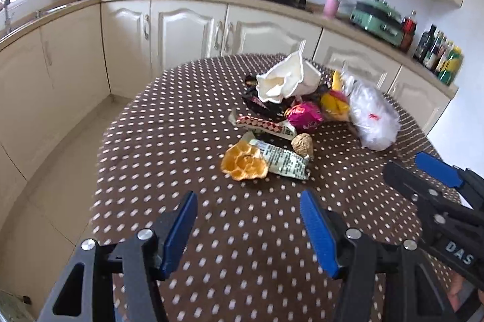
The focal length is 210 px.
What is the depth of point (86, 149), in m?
0.94
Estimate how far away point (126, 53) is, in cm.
98.0
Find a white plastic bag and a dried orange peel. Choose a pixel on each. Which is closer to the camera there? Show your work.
White plastic bag: pixel (375, 118), depth: about 23.9 cm
Dried orange peel: pixel (243, 161), depth: about 18.7 cm
Compare the depths: 18.7 < 23.9
Closer to the camera: dried orange peel
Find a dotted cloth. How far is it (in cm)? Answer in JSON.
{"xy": [249, 286], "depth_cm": 11.4}
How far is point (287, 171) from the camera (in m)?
0.19
